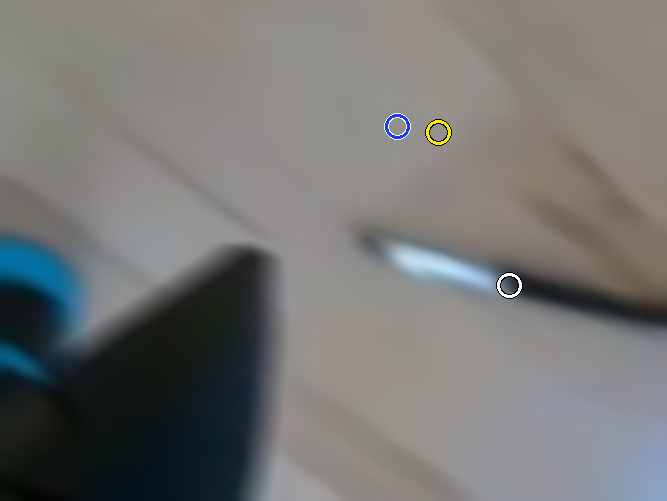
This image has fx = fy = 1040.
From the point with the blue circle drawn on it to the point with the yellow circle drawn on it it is 10 mm.
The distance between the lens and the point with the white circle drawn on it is 260 mm.
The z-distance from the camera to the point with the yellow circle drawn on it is 231 mm.
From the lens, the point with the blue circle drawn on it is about 230 mm away.
